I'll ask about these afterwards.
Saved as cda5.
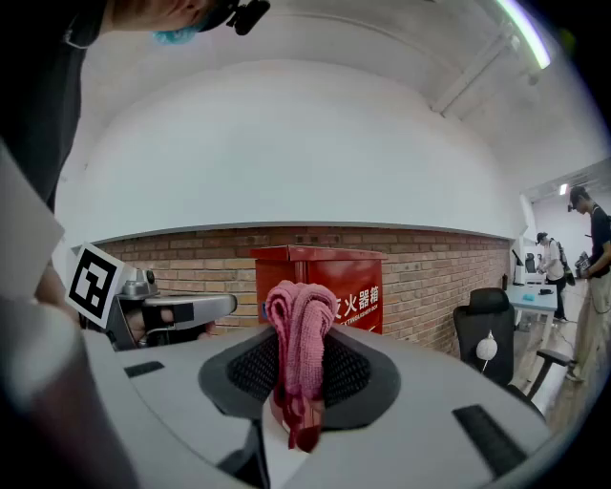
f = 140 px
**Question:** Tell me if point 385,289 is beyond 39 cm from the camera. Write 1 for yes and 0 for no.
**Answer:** 1

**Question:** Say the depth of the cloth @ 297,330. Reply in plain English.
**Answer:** Relative to the camera, the cloth @ 297,330 sits at a depth of 8.1 cm.

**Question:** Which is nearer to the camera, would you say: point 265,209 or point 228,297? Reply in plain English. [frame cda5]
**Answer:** When point 265,209 and point 228,297 are compared by distance to the camera, the closer is point 228,297.

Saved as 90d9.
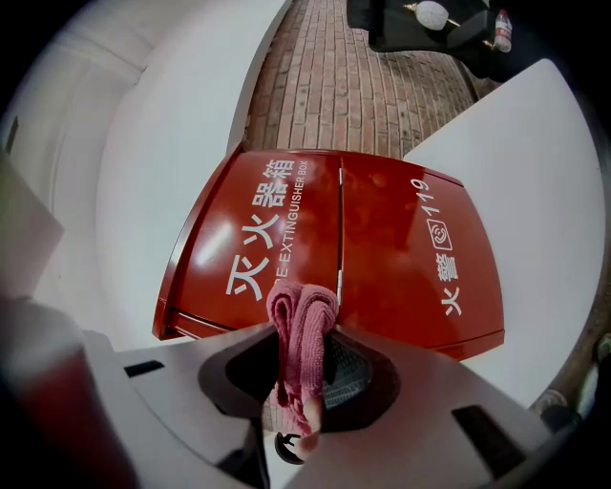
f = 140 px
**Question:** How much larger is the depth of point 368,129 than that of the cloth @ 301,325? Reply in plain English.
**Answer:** Point 368,129 sits deeper in the scene than the cloth @ 301,325, by 40.2 cm.

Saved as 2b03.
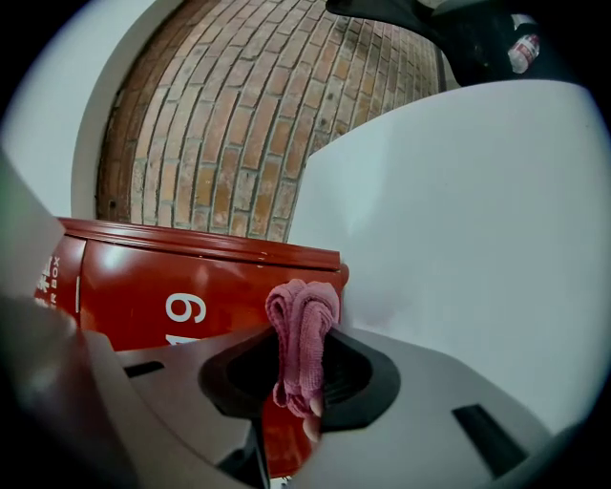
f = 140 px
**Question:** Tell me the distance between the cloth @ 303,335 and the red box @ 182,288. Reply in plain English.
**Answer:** The Euclidean distance from the cloth @ 303,335 to the red box @ 182,288 measures 10.5 cm.

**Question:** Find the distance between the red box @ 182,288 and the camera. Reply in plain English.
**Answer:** The camera sees the red box @ 182,288 at a depth of 9.8 cm.

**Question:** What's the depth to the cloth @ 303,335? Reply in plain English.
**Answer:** The estimated depth of the cloth @ 303,335 from the camera is 7.7 cm.

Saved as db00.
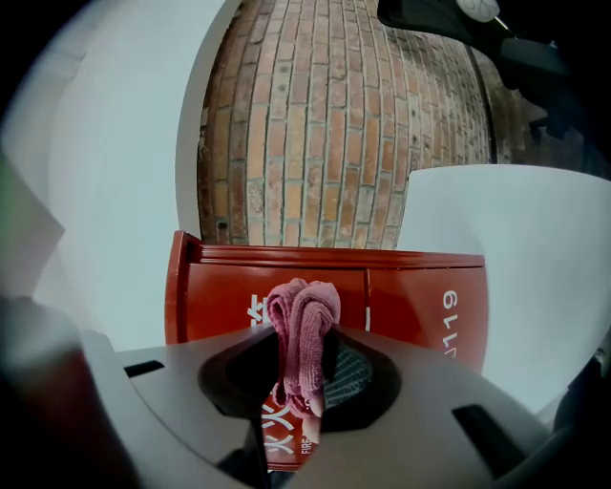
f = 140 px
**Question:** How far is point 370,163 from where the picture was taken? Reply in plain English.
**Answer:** Point 370,163 lies at roughly 39.6 cm from the camera.

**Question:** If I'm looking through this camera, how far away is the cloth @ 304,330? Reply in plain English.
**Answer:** The estimated depth of the cloth @ 304,330 from the camera is 7.7 cm.

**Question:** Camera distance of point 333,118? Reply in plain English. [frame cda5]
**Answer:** The camera sees point 333,118 at a depth of 66.6 cm.

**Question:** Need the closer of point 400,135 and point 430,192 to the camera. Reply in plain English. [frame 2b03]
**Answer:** The nearer to the camera, of point 400,135 and point 430,192, is point 430,192.

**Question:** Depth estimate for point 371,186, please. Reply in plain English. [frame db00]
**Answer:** The depth at point 371,186 is 42.1 cm.

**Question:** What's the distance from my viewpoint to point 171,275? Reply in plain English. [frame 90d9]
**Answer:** Measured from the camera, point 171,275 is 14.1 cm away.

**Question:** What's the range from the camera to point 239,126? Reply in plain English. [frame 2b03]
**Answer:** From the lens, point 239,126 is about 31.1 cm away.

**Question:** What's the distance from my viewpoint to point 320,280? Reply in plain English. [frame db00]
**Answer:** The estimated depth of point 320,280 from the camera is 14.0 cm.

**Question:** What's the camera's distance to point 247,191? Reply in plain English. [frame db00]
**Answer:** Point 247,191 sits 40.9 cm from the camera.

